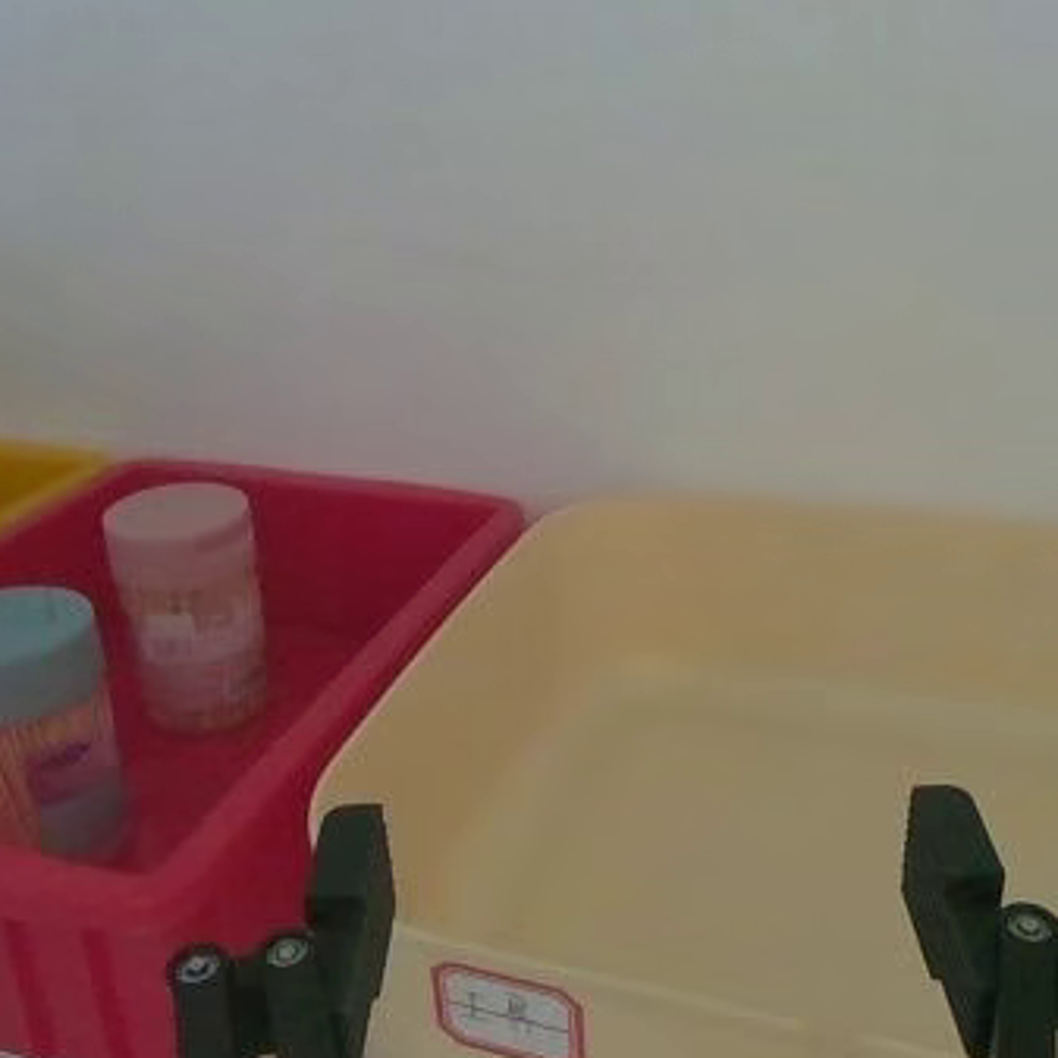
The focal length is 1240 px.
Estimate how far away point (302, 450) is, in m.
0.500
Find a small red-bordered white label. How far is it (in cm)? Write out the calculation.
Position in the image: (503, 1006)
Edges: (431, 998), (586, 1035)
Size in the image = √((586 - 431)² + (1035 - 998)²) = 159 px
Physical size ≈ 3.3 cm
Distance from the camera = focal length · physical size / size in the image = 1240 · 3.3 / 159 = 25.7 cm
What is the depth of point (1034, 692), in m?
0.440
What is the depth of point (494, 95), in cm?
42.0
